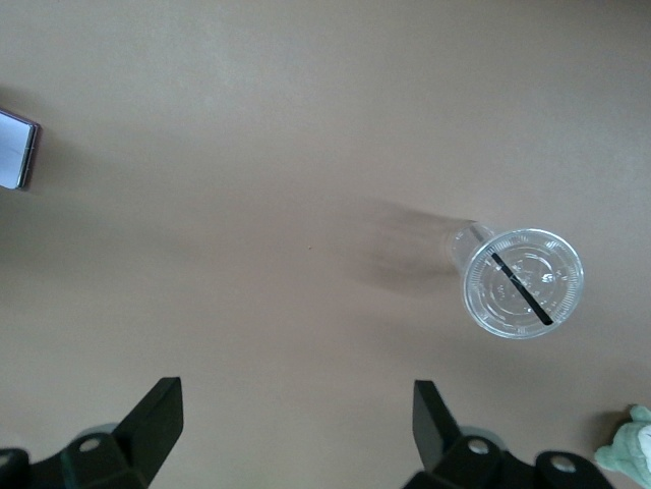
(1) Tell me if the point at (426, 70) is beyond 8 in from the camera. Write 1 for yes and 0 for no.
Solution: 1
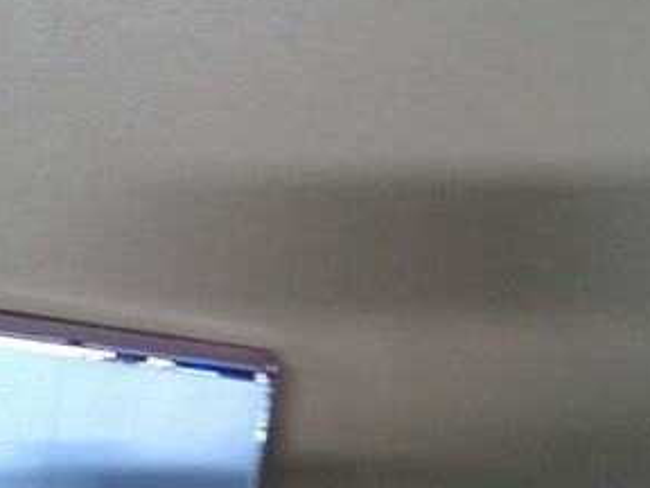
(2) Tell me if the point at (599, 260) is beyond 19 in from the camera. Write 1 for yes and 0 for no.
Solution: 0
